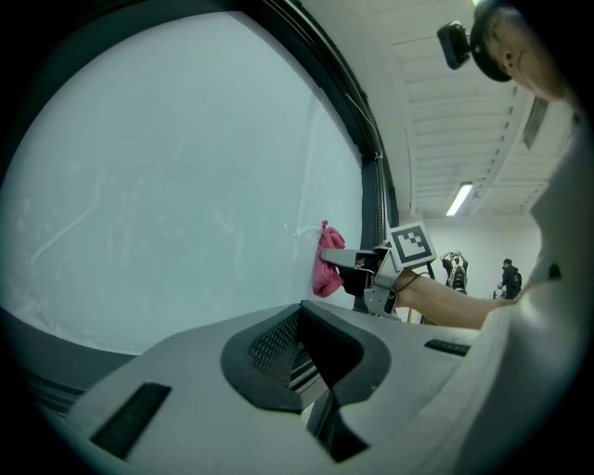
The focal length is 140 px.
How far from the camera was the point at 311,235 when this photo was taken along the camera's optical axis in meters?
0.29

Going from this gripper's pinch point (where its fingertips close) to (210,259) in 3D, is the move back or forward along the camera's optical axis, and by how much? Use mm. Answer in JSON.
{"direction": "forward", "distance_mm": 29}

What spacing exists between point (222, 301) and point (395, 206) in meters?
2.66

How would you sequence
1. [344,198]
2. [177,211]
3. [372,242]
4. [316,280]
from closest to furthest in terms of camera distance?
[177,211] < [316,280] < [344,198] < [372,242]

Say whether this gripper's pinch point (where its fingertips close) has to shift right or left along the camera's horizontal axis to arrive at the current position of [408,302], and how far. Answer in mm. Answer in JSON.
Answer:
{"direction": "right", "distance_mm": 172}

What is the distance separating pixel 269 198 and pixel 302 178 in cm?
10.1

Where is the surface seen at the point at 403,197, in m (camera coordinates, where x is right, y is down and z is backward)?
(2.027, -0.775, -2.312)

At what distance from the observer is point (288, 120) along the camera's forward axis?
237mm

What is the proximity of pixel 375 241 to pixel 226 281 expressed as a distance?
1.769ft

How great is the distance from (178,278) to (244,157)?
0.17 metres

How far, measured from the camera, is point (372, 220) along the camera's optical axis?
0.55 metres

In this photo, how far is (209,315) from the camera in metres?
0.13

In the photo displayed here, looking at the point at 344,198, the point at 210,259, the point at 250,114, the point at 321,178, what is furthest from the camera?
the point at 344,198

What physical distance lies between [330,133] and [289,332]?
0.52m

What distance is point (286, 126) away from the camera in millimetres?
234

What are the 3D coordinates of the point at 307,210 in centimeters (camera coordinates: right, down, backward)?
(1.7, -5.4, -28.1)

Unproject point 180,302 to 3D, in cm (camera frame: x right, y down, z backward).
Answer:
(-12.1, 6.8, -11.0)

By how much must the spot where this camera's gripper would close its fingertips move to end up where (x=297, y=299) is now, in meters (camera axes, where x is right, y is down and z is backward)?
(-0.011, 0.065, -0.141)

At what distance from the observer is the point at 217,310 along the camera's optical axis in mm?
141

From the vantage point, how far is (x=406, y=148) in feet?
4.53

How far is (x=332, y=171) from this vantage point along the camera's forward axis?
379mm

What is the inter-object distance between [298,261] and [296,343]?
0.17m

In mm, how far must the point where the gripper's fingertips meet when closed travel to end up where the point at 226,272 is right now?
105

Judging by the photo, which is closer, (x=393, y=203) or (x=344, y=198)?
(x=344, y=198)

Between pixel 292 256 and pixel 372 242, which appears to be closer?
pixel 292 256

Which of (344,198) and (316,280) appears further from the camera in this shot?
(344,198)

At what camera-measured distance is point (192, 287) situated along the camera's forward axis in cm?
12.2
